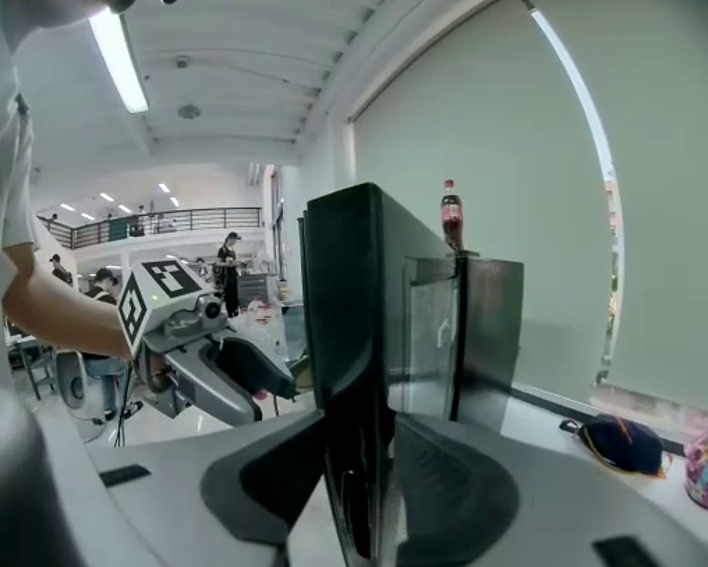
Q1. From the camera, how far is the door seen at [354, 372]?
A1. Roughly 87mm

Q2. Depth of pixel [534, 276] from the viewer?
A2. Roughly 730mm

Q3. When you look at this photo, can you tell me which of the two, pixel [521, 429] or pixel [332, 166], is positioned farther away from the camera that took it?
A3. Pixel [332, 166]

